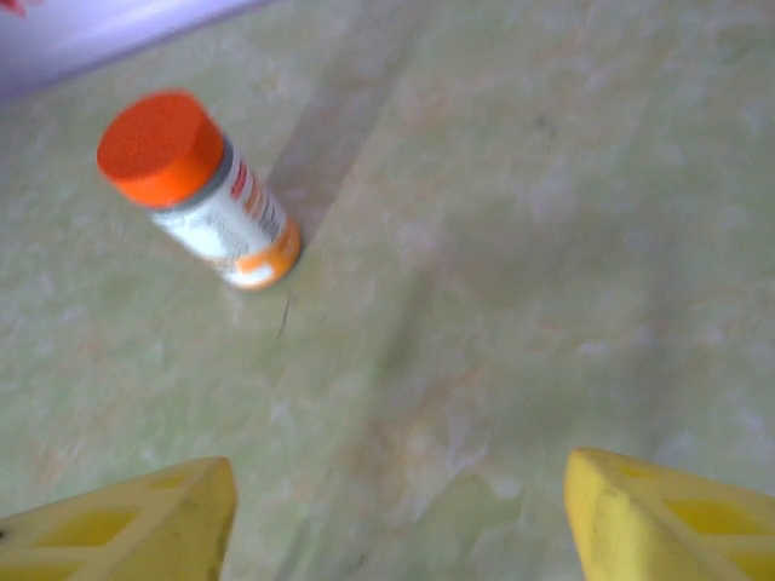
(1) Whats the length of the orange-capped bottle
(Unit: cm) Round it. Spell it out.
Solution: Eleven centimetres
(2) Is the orange-capped bottle more than 3.4 centimetres in width? True or false?
Solution: True
